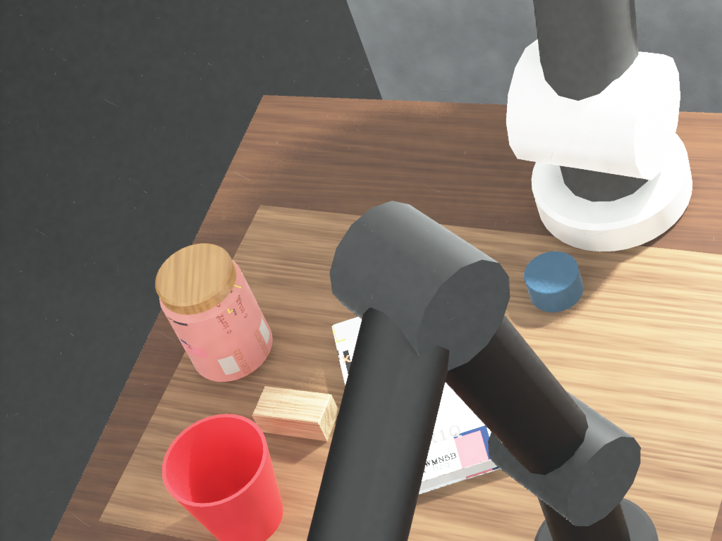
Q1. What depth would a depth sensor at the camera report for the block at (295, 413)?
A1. 1.40 meters

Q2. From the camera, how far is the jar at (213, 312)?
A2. 1.41 meters

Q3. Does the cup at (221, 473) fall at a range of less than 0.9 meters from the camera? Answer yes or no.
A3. no

